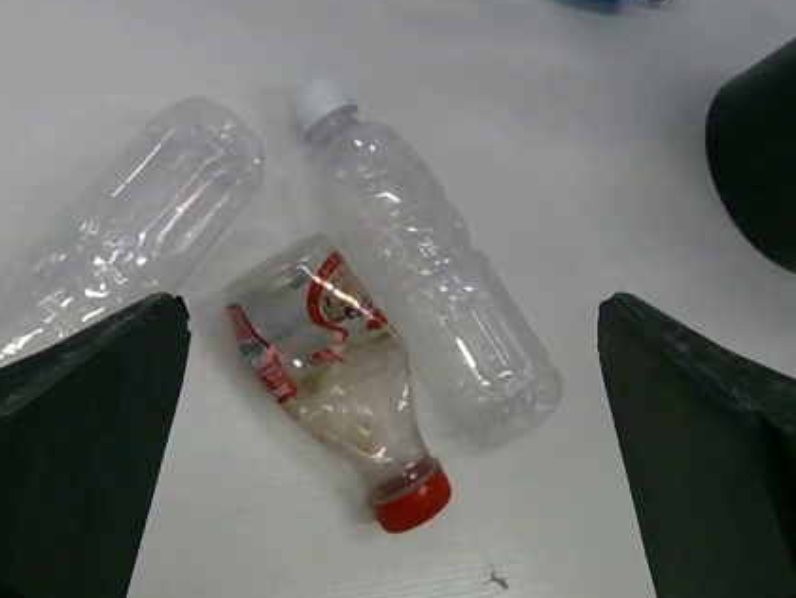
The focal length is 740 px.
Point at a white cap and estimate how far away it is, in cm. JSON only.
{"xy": [324, 97], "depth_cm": 39.5}
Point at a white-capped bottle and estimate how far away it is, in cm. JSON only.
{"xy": [486, 368], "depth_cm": 36.8}
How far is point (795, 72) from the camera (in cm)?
50.8
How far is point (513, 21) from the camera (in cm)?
52.3
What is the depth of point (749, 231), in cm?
55.5
